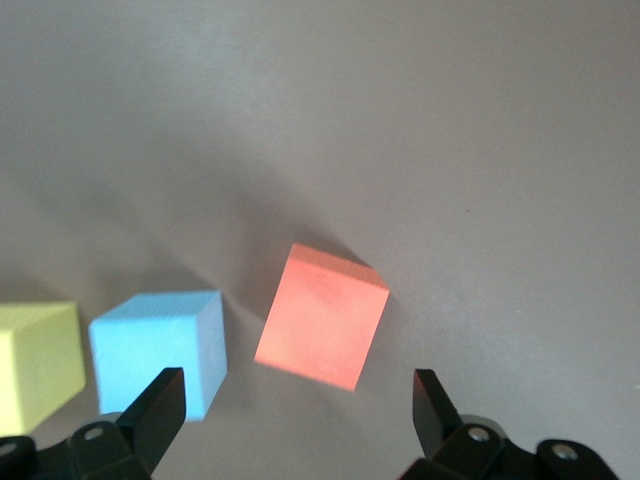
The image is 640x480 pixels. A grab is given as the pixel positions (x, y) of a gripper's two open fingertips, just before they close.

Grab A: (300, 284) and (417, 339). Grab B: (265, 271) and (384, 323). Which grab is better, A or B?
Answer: B

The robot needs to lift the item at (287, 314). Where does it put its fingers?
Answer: [[259, 289], [382, 329]]

